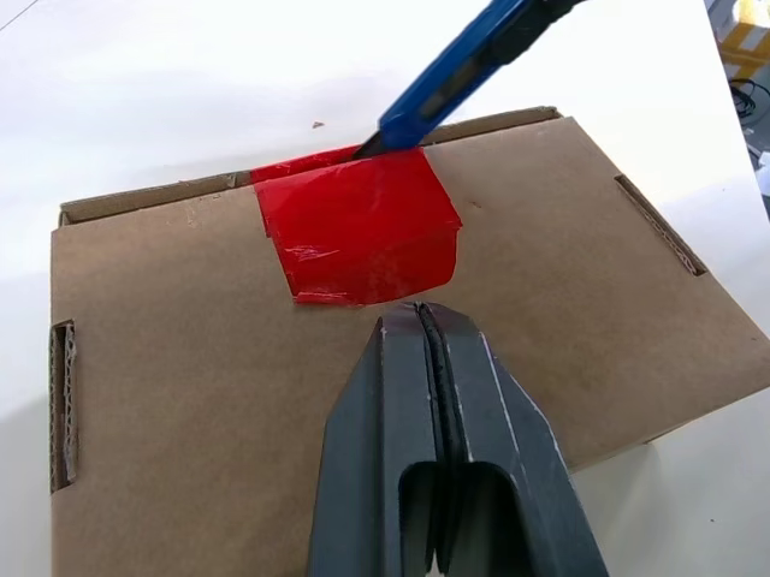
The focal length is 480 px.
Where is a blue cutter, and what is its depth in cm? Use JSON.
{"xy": [509, 24], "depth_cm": 10.5}
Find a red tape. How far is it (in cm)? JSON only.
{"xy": [362, 231], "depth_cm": 12.1}
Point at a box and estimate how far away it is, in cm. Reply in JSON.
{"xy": [196, 384], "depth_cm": 9.7}
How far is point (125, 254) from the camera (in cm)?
11.6
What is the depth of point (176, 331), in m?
0.10
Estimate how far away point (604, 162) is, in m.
0.14
